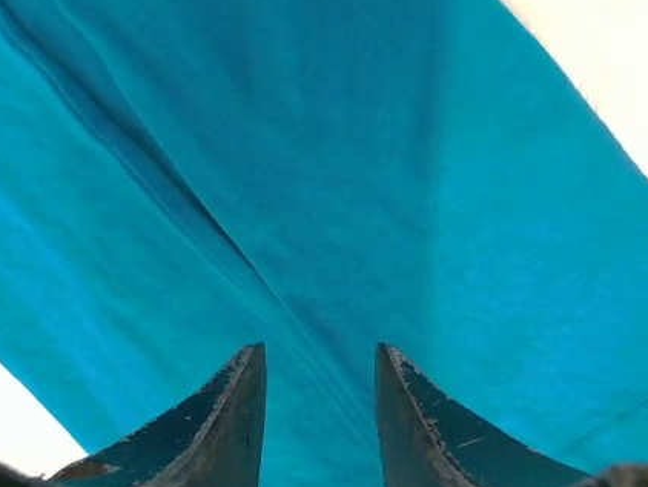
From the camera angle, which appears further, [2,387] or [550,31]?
[2,387]

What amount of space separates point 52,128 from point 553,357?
179 mm

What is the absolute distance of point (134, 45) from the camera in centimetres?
17.6

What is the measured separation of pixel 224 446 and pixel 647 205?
143 mm

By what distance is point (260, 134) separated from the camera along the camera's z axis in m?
0.186

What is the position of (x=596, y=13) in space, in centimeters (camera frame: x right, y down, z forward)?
(7.3, -6.2, 16.4)

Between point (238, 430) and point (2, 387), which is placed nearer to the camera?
point (238, 430)

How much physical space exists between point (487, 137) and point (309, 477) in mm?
139

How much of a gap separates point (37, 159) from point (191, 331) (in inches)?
3.05

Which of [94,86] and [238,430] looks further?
[94,86]

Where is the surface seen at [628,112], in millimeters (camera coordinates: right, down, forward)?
(85, -36, 168)

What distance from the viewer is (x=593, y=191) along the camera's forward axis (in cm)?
17.3

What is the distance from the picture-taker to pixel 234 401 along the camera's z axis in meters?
0.100

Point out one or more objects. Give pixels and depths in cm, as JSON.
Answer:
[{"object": "cloth", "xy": [286, 132], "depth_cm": 18.5}]

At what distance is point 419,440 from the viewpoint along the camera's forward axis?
0.083 metres

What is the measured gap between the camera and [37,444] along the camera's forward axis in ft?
0.810

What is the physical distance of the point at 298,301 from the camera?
0.200 m

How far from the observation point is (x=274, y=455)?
220 mm
